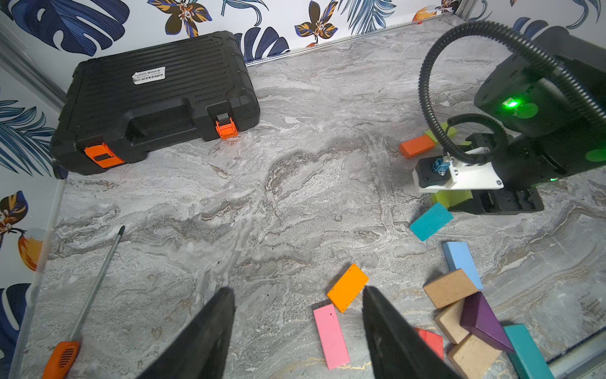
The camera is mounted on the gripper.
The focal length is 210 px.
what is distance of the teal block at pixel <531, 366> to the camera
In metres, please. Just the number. 0.24
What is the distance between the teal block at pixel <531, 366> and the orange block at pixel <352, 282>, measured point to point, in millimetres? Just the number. 211
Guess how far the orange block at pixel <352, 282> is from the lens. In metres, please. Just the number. 0.30
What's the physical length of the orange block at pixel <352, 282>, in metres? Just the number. 0.06
